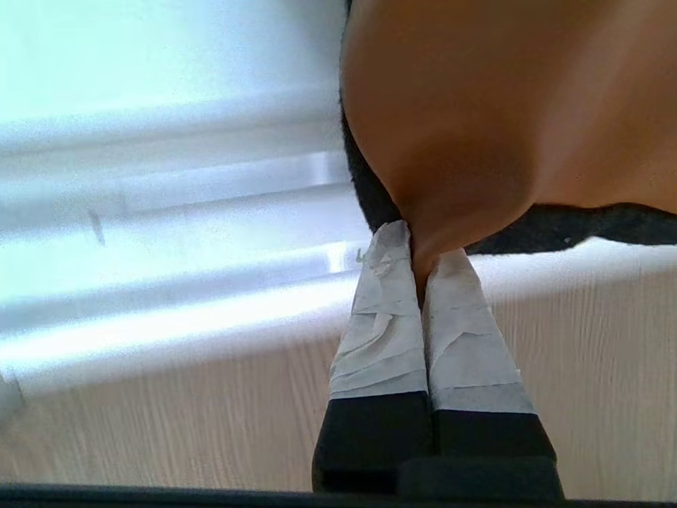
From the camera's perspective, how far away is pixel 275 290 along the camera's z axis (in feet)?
0.692

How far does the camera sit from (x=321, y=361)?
28.8cm

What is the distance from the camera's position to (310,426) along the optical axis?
0.294 m

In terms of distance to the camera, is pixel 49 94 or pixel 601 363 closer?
pixel 49 94

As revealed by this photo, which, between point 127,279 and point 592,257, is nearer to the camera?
point 127,279

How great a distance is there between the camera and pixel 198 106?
0.615 feet

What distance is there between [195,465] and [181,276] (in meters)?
0.149

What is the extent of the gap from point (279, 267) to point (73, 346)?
9.3 cm

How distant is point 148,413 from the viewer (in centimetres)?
27.6

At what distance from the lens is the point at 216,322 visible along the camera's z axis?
21.0cm

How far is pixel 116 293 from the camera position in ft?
0.653

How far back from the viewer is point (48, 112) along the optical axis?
178 mm

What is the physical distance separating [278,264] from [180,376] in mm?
116

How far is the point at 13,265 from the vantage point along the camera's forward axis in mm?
188

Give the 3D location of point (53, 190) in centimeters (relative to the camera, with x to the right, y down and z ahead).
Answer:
(-10.9, -2.5, 18.5)

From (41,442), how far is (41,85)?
0.656 feet

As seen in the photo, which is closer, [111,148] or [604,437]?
[111,148]

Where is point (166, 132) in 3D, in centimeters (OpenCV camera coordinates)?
(-6.8, -4.8, 18.8)

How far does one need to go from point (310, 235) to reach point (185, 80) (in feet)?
0.260

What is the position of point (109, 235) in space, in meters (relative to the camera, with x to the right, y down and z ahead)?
(-0.092, -0.007, 0.193)

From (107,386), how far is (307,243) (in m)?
0.154
